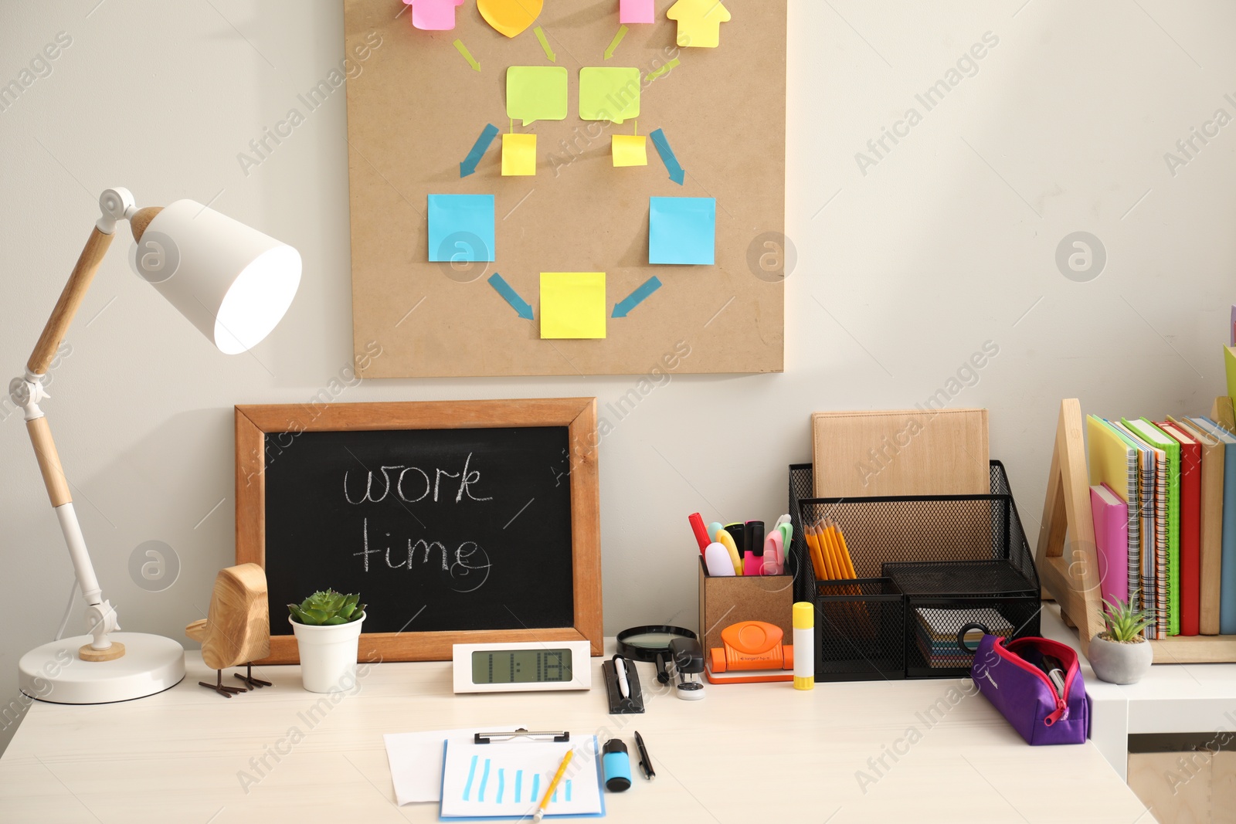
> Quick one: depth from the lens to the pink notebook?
1.5 m.
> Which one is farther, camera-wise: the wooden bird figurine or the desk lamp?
The wooden bird figurine.
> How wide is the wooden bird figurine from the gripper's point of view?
0.1 m.
